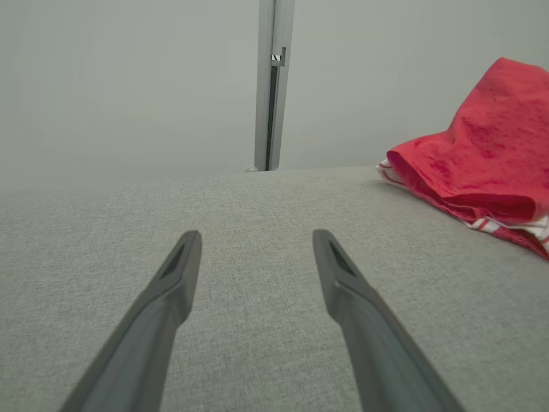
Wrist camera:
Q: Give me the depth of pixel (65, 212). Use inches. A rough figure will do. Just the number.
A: 10
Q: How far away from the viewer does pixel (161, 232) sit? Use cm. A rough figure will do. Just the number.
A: 23
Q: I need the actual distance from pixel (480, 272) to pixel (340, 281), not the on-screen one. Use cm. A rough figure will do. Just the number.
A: 19
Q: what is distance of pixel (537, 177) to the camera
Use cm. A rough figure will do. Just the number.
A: 26
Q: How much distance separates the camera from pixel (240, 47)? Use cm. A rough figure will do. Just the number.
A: 56
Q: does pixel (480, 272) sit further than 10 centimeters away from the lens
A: yes
